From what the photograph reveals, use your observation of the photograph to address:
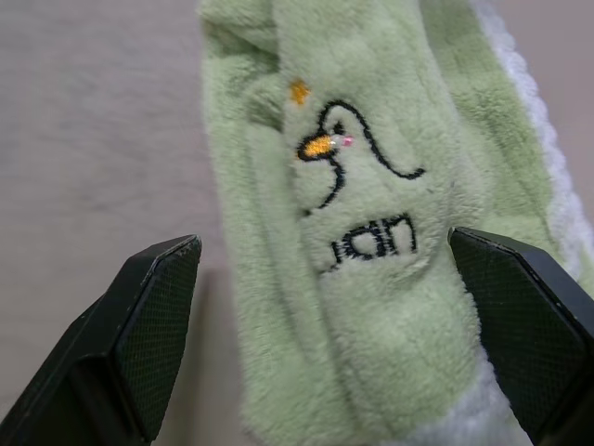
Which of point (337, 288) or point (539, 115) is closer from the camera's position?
point (337, 288)

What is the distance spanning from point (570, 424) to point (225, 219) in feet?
0.283

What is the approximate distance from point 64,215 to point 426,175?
0.108 m

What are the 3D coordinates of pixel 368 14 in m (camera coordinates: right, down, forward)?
(0.018, -0.049, 0.087)

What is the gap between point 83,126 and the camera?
0.418 feet

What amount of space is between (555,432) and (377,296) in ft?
0.124

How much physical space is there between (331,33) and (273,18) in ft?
0.053

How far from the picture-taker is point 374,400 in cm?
7.4

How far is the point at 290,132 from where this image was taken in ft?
0.303

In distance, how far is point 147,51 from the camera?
145mm

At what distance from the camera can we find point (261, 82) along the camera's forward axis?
0.347 feet

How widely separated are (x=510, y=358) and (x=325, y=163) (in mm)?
57

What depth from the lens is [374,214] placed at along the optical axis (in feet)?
0.277

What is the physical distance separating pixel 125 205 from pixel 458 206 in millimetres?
104

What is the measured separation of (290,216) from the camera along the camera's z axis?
0.095 meters

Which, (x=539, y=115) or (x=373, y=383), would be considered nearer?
(x=373, y=383)

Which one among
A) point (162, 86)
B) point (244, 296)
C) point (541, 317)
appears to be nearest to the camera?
point (541, 317)

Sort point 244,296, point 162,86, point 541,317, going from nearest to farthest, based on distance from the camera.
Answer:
point 541,317
point 244,296
point 162,86

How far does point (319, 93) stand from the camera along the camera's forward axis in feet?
0.289

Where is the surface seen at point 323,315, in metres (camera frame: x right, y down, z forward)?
(0.007, 0.021, 0.082)

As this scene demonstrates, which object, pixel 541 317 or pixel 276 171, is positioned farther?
pixel 276 171

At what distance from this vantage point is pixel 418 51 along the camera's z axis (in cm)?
9.1

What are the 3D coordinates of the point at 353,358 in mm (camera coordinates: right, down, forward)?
(13, 28, 76)
